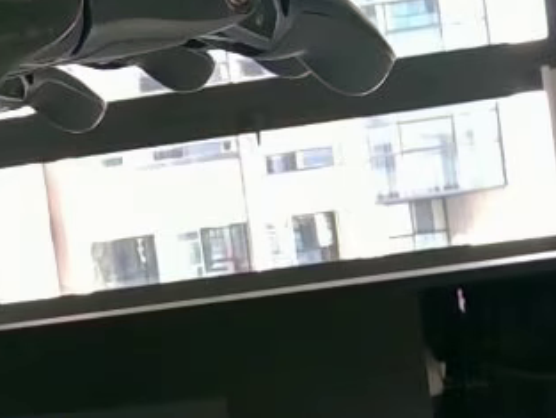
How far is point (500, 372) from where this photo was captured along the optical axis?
39.1 centimetres

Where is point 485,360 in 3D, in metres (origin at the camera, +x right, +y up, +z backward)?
(0.101, -0.076, -0.391)

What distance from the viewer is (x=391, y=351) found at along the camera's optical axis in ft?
1.282

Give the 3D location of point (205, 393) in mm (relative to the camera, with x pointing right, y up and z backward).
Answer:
(-38, -96, -389)

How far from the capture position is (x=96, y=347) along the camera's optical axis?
0.391 meters

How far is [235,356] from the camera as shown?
1.281 feet

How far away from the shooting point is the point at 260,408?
1.275 ft

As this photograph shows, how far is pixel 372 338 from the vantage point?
39.1 centimetres

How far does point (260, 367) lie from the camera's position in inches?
15.35

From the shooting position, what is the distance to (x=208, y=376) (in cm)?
39.0

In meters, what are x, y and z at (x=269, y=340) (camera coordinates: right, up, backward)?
(-0.005, -0.067, -0.391)

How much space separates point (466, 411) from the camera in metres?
0.390
